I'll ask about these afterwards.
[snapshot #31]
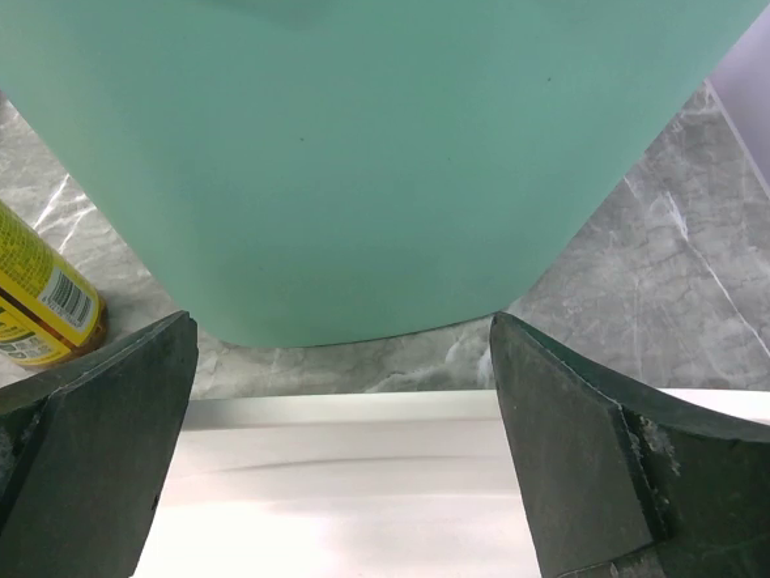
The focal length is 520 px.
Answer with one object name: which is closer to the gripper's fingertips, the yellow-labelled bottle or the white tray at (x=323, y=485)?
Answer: the white tray
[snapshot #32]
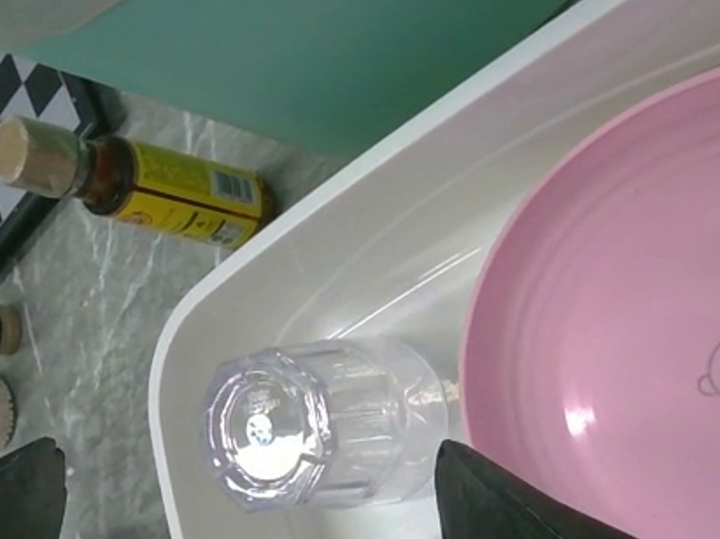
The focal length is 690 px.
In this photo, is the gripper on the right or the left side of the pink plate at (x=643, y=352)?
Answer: left
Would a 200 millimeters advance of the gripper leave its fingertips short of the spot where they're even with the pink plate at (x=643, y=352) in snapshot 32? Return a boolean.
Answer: false
